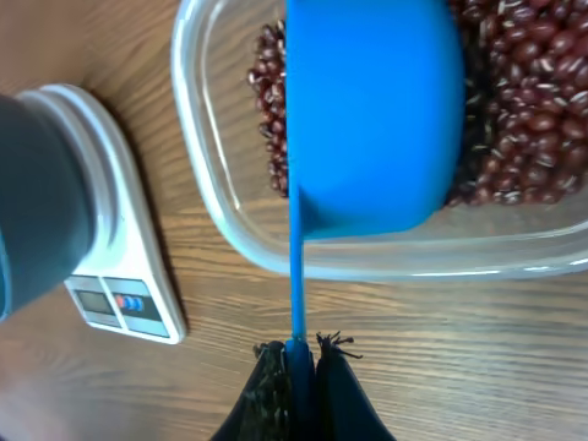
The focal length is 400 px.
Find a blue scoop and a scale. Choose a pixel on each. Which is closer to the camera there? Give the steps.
Blue scoop: pixel (374, 56), depth ~ 11.5 cm
Scale: pixel (118, 286), depth ~ 33.7 cm
Comparison: 11.5 < 33.7
Answer: blue scoop
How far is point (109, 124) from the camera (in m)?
0.29
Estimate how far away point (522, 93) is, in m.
0.12
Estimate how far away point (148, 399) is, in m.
0.41
